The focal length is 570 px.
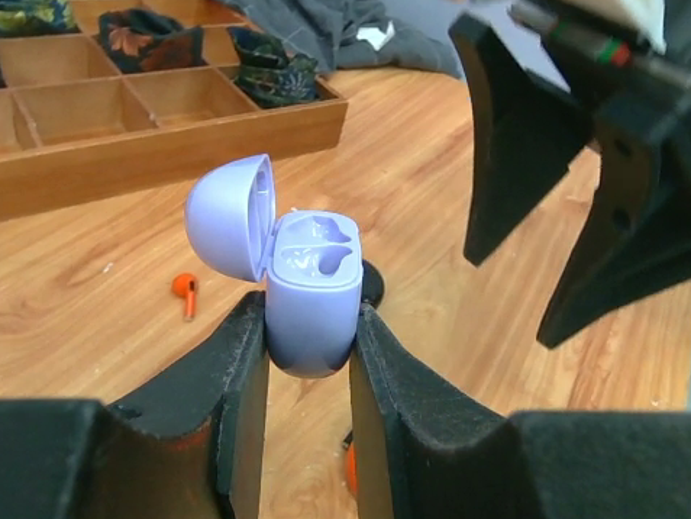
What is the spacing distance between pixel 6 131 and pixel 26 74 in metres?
0.10

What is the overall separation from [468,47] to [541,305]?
258 mm

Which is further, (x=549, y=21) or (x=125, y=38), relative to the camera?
(x=125, y=38)

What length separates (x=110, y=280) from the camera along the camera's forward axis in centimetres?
35.2

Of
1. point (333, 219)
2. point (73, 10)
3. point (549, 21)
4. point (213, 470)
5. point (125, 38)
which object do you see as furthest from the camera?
point (73, 10)

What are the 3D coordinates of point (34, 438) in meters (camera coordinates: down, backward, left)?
(0.011, -0.032, 0.018)

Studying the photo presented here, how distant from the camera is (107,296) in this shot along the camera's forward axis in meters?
0.34

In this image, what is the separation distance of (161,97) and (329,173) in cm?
16.0

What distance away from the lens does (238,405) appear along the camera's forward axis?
0.280 feet

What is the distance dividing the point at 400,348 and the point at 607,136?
0.373 feet

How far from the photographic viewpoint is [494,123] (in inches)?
9.56

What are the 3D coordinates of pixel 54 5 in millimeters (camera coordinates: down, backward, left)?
(-240, -507, 275)

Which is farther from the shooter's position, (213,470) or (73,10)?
(73,10)

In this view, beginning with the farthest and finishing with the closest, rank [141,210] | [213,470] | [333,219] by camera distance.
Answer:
[141,210], [333,219], [213,470]

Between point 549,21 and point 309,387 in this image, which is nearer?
point 549,21

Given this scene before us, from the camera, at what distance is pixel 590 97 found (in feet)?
0.69

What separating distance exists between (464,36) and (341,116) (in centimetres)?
29.5

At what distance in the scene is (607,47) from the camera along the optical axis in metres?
0.18

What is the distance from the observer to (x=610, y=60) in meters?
0.18

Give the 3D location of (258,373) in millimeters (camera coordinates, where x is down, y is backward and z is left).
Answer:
(23, -115, 18)

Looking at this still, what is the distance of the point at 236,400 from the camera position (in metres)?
0.08

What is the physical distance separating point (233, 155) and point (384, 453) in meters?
0.41

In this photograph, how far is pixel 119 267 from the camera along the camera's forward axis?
361mm
